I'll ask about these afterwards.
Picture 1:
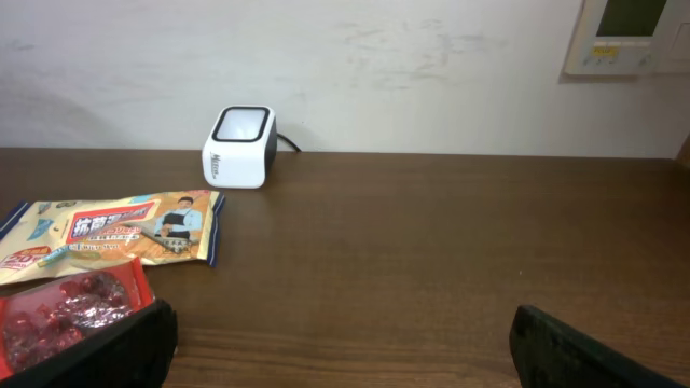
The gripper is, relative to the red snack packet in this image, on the right.
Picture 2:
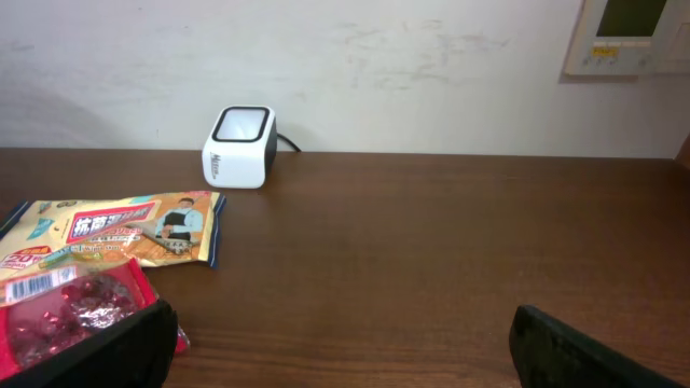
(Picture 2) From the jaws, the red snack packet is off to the left as seen in the photo.
